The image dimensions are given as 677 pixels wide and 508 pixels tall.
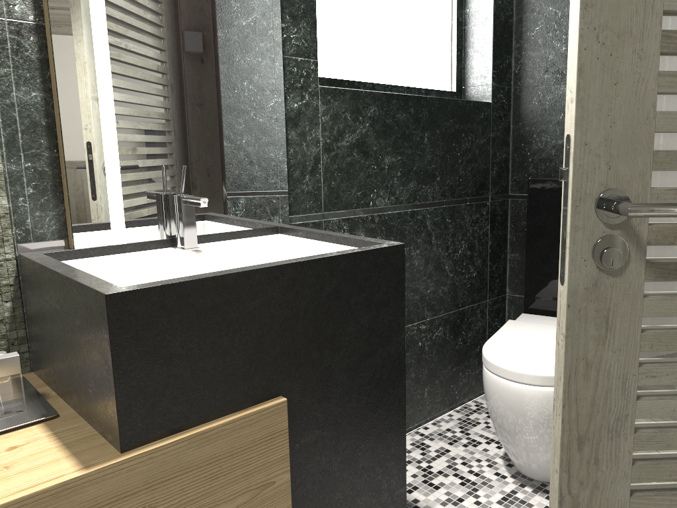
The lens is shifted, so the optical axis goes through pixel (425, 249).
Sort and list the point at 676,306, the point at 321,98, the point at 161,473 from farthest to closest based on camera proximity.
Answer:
1. the point at 321,98
2. the point at 161,473
3. the point at 676,306

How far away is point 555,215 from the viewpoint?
2.76m

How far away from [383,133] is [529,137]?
95 cm

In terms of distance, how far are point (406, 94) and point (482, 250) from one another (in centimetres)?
92

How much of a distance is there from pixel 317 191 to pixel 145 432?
1.17 metres

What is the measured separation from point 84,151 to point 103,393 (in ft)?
2.34

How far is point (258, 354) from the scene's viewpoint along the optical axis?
4.39 ft

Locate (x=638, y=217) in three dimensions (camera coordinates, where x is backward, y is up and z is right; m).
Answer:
(-1.01, 0.06, 0.37)

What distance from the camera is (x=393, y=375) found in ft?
5.53

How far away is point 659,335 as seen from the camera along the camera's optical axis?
1053 millimetres

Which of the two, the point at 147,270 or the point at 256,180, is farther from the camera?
the point at 256,180

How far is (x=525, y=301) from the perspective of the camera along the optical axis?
289cm

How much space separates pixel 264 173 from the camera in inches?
76.4

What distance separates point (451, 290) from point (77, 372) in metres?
1.80

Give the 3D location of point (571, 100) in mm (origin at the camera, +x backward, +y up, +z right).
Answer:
(-988, 256, 251)

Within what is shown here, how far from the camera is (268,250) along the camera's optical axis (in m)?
1.84

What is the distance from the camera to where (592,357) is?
1052 mm

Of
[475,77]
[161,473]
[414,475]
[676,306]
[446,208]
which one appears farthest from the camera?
[475,77]

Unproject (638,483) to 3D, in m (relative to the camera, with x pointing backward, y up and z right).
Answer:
(-1.13, -0.46, 0.42)

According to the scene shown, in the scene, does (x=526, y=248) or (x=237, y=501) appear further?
(x=526, y=248)

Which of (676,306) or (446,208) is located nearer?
(676,306)

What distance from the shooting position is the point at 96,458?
1.12m

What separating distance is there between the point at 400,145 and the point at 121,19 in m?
1.16
